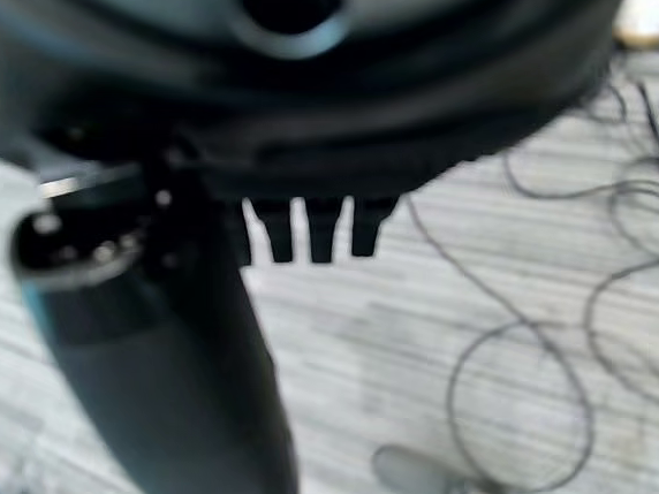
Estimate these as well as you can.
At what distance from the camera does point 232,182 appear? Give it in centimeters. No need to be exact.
Depth: 7 centimeters.
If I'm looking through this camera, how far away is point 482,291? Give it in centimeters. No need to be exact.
It's 66 centimeters away.
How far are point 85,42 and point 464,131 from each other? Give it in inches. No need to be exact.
Around 2 inches.
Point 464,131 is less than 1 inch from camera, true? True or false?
False.
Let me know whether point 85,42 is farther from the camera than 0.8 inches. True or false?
True.
